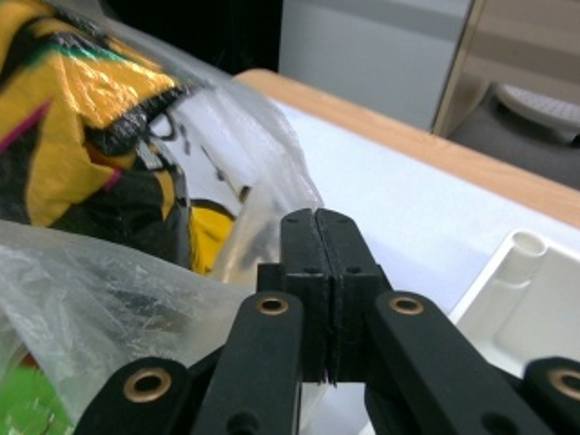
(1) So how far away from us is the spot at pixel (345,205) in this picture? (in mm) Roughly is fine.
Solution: Roughly 343 millimeters.
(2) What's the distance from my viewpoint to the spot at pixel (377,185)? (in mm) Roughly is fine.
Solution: 365 millimeters, roughly.
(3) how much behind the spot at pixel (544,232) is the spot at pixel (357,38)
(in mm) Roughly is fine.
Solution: About 1062 millimeters.
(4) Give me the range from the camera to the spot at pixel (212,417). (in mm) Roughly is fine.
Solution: 48 millimeters.
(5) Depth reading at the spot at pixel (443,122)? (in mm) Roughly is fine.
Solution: The camera is 1390 millimeters from the spot at pixel (443,122).
